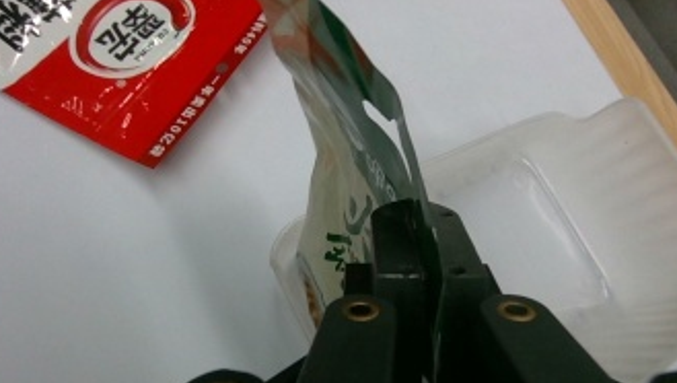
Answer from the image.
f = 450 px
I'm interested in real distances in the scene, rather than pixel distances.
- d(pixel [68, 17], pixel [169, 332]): 8.0 inches
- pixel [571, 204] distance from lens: 12.4 inches
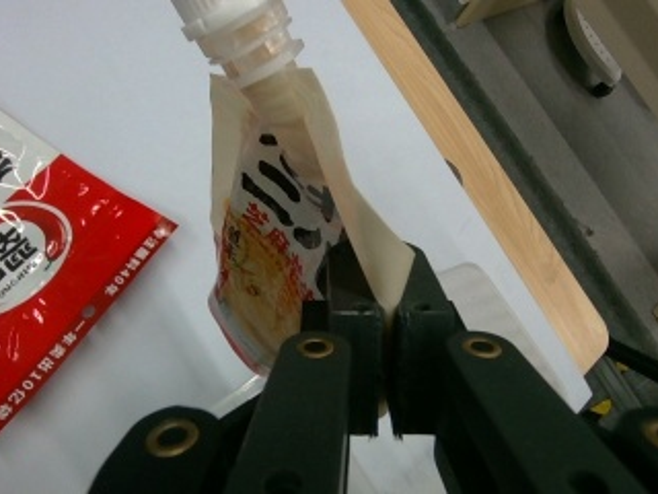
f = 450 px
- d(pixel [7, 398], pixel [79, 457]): 2.1 inches
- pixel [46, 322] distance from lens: 10.6 inches
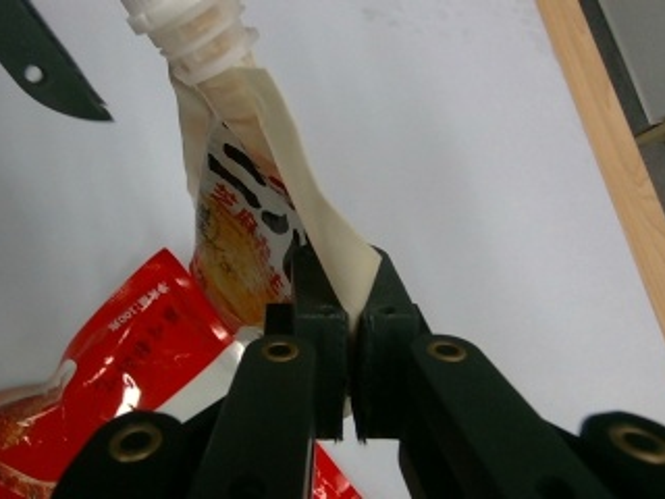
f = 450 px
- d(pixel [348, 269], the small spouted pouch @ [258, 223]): 1.6 inches
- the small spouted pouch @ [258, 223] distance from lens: 4.7 inches
